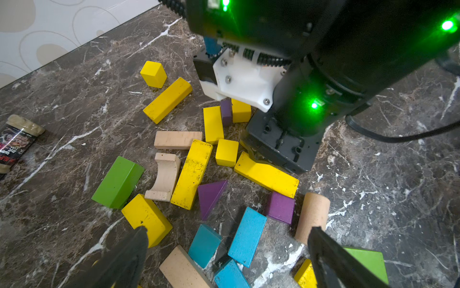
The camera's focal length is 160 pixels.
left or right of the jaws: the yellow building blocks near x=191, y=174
Looks like left.
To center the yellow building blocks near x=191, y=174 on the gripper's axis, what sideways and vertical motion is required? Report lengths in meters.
Move 0.052 m left and 0.051 m down.
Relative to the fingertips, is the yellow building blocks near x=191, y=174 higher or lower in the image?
The yellow building blocks near x=191, y=174 is higher in the image.
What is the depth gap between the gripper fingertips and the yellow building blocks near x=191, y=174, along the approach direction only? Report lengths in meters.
It's 0.123 m.
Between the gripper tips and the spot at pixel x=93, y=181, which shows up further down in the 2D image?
In the 2D image, the gripper tips appear further down.
